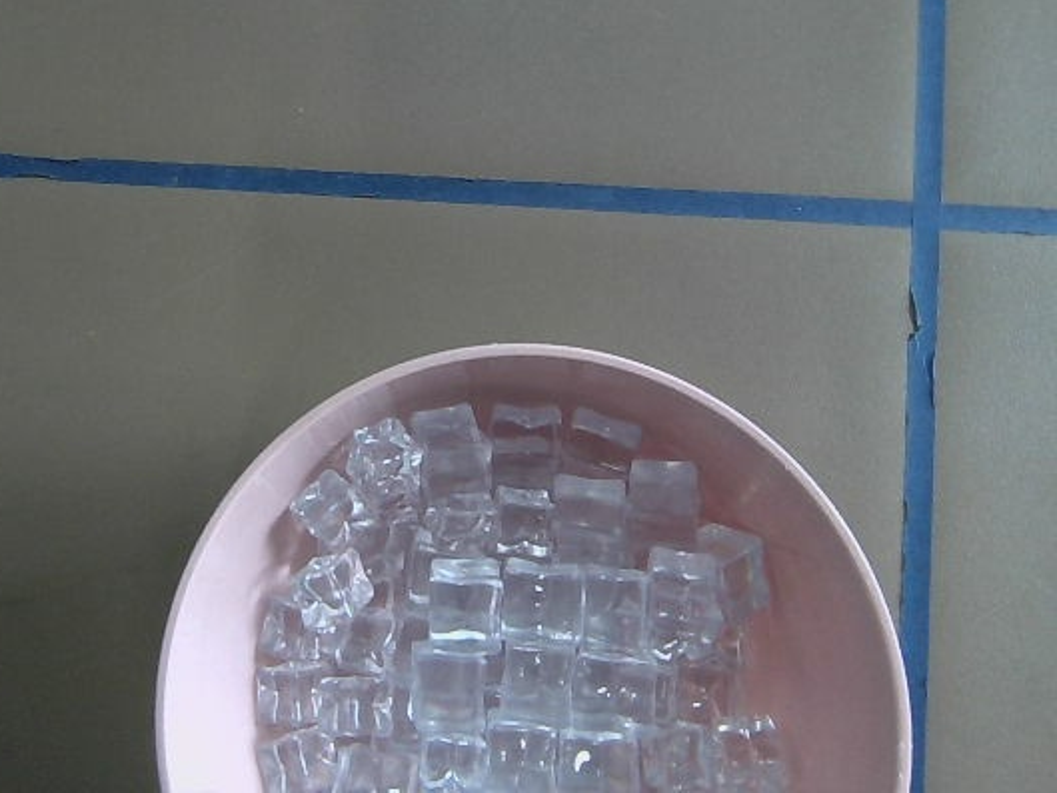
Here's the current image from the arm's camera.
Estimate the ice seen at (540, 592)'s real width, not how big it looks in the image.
2.4 centimeters

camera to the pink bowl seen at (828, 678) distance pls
27.4 centimeters

